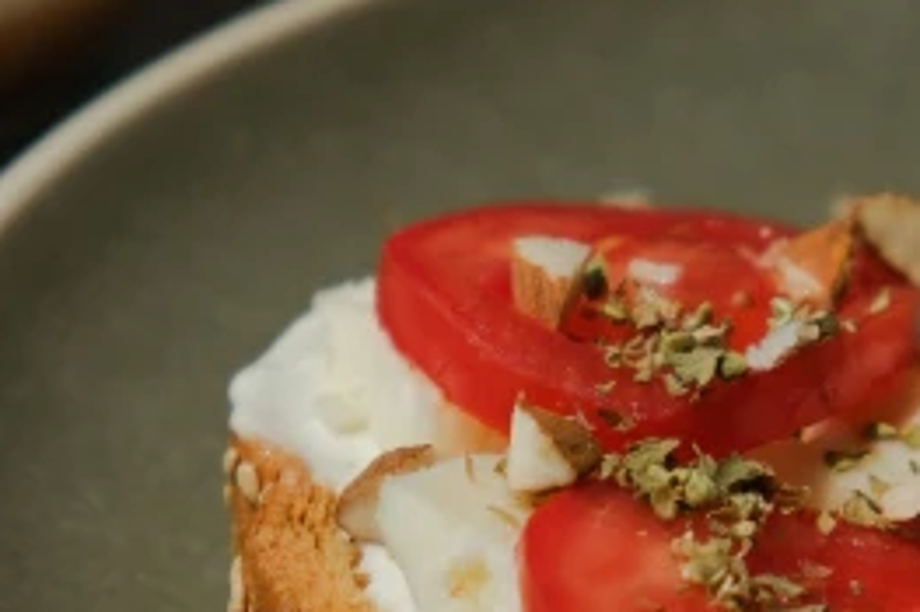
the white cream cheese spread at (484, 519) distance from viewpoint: 42 cm
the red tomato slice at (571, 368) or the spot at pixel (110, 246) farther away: The spot at pixel (110, 246)
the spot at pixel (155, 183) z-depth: 50 cm
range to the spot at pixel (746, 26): 54 cm
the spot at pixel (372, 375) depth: 44 cm
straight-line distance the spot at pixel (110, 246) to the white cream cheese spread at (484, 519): 8 cm
